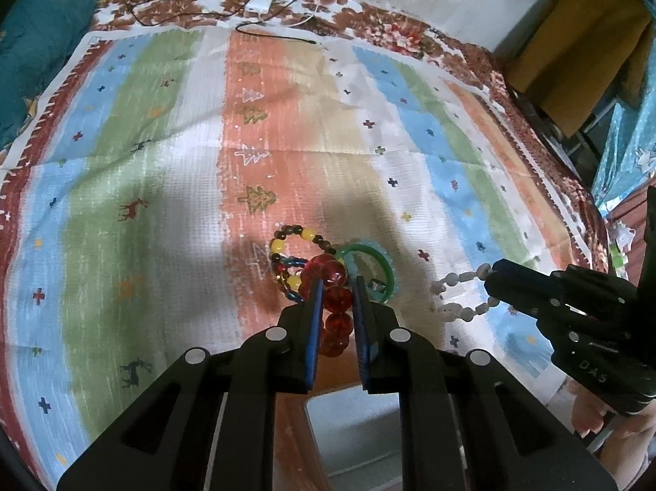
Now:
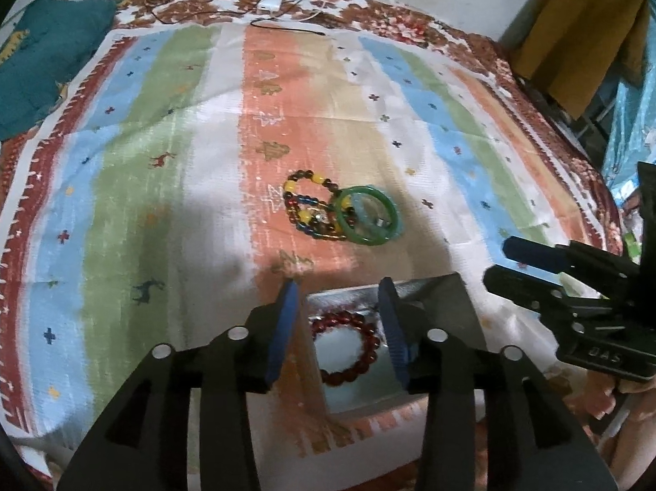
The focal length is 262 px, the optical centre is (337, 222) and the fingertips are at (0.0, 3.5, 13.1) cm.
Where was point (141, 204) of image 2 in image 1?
[115, 268]
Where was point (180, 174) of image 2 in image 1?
[154, 231]
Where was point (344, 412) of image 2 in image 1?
[339, 474]
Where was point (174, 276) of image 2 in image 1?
[161, 358]
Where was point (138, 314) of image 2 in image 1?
[129, 395]
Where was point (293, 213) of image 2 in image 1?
[281, 281]
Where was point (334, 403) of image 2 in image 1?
[330, 467]
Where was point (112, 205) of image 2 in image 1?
[84, 267]
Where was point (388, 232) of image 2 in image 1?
[383, 295]
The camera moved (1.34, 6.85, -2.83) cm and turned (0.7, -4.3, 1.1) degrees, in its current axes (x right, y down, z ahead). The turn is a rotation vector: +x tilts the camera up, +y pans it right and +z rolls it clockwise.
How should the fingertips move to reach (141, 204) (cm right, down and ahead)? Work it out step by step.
Same point in image 1: (115, 268)
Lens distortion: too large to triangulate
Depth ≈ 22.1 cm
Right of the camera ≈ -20.9 cm
Down from the camera ≈ -1.9 cm
From the fingertips = (right, down, depth) − fingertips = (-20.9, -1.9, 22.1) − (0.0, 3.5, 13.1) = (-20.9, -5.4, 9.0) cm
Between the fingers? no
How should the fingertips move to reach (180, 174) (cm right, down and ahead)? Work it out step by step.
Same point in image 1: (154, 231)
Lens distortion: too large to triangulate
Depth ≈ 25.5 cm
Right of the camera ≈ -17.8 cm
Down from the camera ≈ -5.5 cm
From the fingertips = (right, down, depth) − fingertips = (-17.8, -5.5, 25.5) − (0.0, 3.5, 13.1) = (-17.8, -9.0, 12.4) cm
Between the fingers? no
